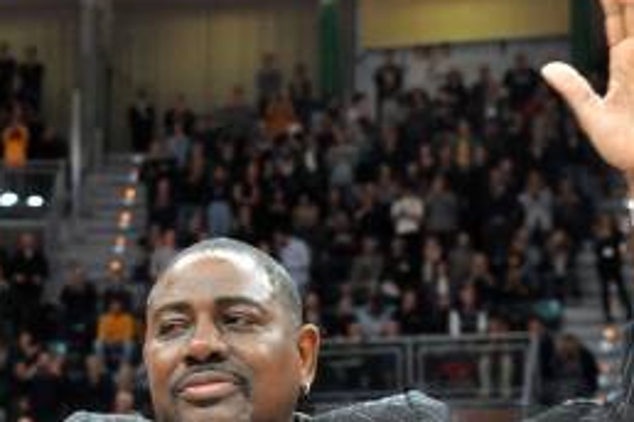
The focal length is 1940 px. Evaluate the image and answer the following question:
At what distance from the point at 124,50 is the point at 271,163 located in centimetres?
806

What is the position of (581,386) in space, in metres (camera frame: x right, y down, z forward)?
(2.41, 1.61, 17.89)

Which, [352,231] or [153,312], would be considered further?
[352,231]

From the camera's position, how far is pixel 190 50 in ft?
107

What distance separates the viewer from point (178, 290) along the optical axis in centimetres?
282

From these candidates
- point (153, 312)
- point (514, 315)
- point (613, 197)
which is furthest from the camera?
point (613, 197)

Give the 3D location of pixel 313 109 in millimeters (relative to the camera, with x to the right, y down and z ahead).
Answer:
(-57, -1462, 28041)

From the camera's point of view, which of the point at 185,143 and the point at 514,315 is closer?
the point at 514,315

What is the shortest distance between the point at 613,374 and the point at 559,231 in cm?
309

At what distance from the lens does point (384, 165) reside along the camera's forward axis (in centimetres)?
2484

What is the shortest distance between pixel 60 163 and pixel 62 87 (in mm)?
7603

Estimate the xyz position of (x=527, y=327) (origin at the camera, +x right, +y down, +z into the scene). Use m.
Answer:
(2.11, 1.18, 19.68)

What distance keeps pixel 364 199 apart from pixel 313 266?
5.69ft

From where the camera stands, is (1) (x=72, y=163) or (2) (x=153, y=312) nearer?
(2) (x=153, y=312)

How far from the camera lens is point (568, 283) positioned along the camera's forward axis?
2206cm

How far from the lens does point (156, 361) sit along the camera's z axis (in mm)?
2784

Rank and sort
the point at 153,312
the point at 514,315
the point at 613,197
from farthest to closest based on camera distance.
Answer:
the point at 613,197 → the point at 514,315 → the point at 153,312

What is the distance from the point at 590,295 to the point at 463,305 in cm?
244

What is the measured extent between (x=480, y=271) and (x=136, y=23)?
12.5 metres

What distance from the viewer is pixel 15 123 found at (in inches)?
1074

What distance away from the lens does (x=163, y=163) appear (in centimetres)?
2604

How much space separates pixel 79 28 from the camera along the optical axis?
106 feet

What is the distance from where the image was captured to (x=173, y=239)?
931 inches
